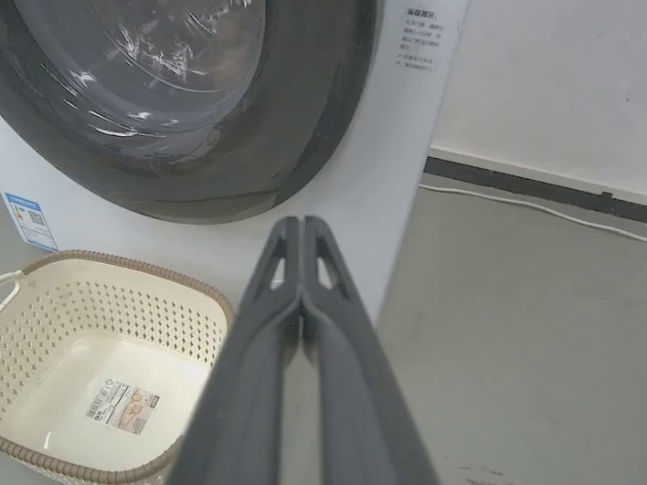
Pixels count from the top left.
<question>Of the two, pixel (11, 6) and pixel (70, 419), which is closest to the camera?
A. pixel (70, 419)
B. pixel (11, 6)</question>
<answer>B.</answer>
<question>Estimate the distance between the camera and pixel (76, 446).
A. 1182 millimetres
B. 546 millimetres</question>
<answer>B.</answer>
<question>I want to know how far pixel (282, 51) is from the camera.
A. 503 millimetres
B. 717 millimetres
C. 1023 millimetres
D. 353 millimetres</question>
<answer>D.</answer>
<question>Find the distance between pixel (55, 86) and the camera.
A. 493 millimetres
B. 347 millimetres</question>
<answer>A.</answer>
<question>Pixel (517, 468) — depth?
A. 590 millimetres
B. 314 millimetres
C. 1111 millimetres
D. 167 millimetres</question>
<answer>A.</answer>
<question>what depth is pixel (525, 440) at
A. 616 millimetres
B. 1094 millimetres</question>
<answer>A.</answer>
<question>Quick check: how far is pixel (76, 446) from pixel (525, 440)?
A. 246 millimetres
B. 159 millimetres
C. 589 millimetres
D. 381 millimetres</question>
<answer>C.</answer>
